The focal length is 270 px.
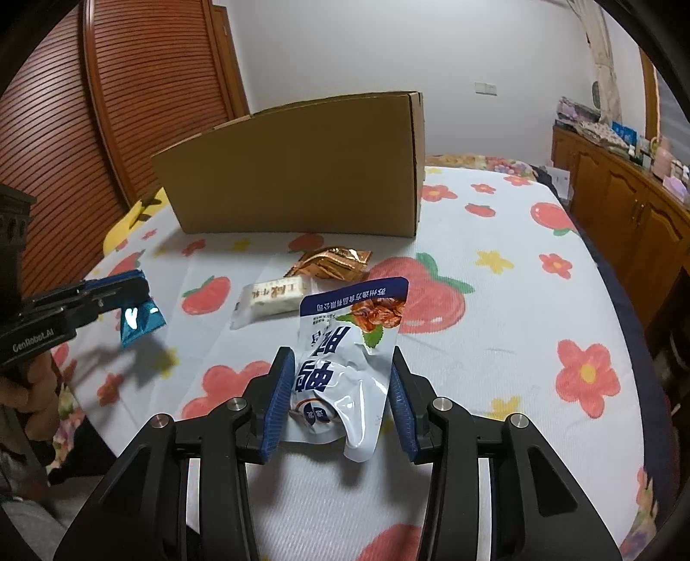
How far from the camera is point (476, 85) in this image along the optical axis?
1325 mm

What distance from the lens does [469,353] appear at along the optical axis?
0.13m

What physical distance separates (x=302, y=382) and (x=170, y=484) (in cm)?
6.8

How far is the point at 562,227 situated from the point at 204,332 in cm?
35.7

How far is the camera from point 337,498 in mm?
89

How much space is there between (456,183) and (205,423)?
35.8cm

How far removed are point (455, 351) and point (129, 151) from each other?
1.05 meters

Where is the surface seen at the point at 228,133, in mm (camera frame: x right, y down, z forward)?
(-99, -138, 196)

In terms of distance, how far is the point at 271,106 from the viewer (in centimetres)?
187.1

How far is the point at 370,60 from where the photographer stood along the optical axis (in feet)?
4.68

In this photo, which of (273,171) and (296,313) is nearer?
(296,313)

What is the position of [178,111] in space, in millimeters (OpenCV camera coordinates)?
(-659, -718, 774)

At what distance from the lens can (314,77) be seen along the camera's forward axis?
1622 mm

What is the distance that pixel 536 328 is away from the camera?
133 mm

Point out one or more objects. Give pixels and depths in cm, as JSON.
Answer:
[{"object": "copper-coloured packet", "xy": [332, 263], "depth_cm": 18.7}, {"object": "white wrapped sweet", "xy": [276, 295], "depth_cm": 17.3}, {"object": "open cardboard box", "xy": [298, 172], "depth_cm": 21.1}, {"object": "white-and-blue snack pouch", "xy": [349, 328], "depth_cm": 11.8}, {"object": "blue packet", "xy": [140, 321], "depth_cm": 14.2}]

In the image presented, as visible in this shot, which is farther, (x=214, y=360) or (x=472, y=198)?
(x=472, y=198)

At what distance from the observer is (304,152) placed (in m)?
0.20
